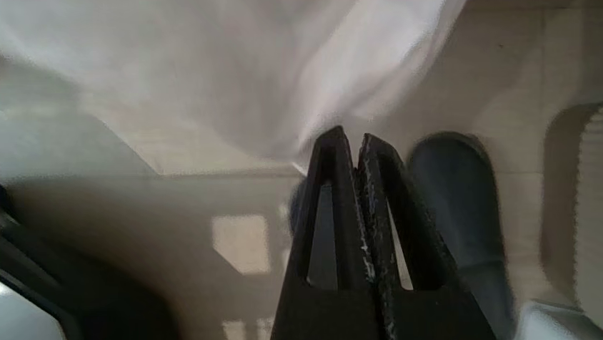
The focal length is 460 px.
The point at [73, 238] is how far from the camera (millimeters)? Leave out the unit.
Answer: 653
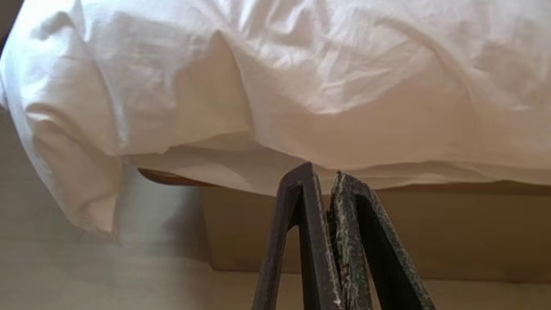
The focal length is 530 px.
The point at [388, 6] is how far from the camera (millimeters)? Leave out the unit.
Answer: 619
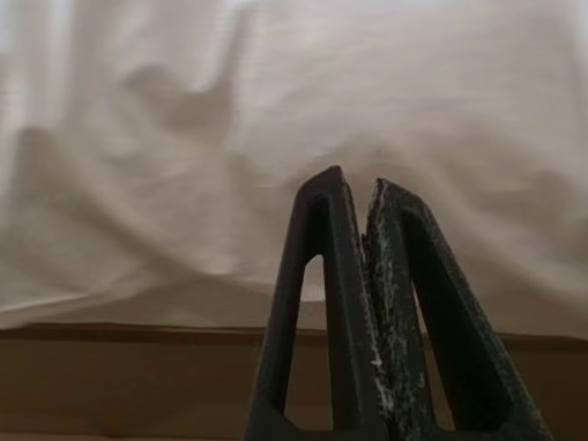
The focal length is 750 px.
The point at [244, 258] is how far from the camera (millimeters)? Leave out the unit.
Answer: 529
